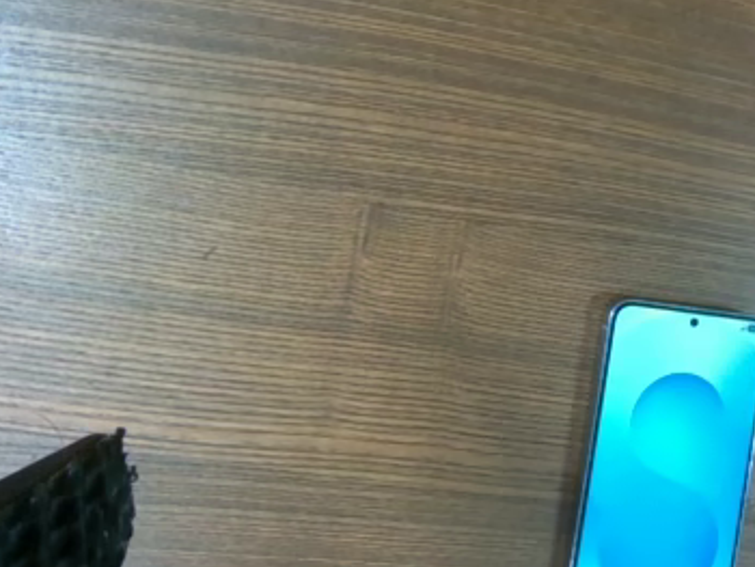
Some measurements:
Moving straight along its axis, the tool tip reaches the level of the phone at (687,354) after 157 mm.
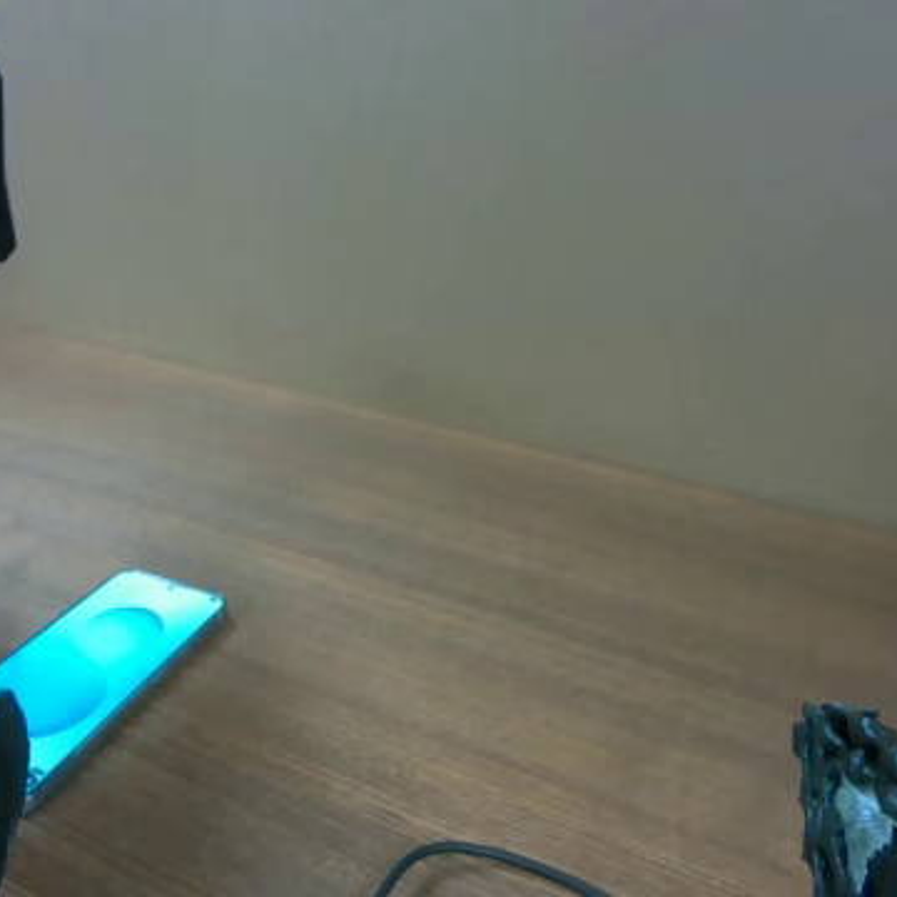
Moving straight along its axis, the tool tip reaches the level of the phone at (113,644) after 238 mm.
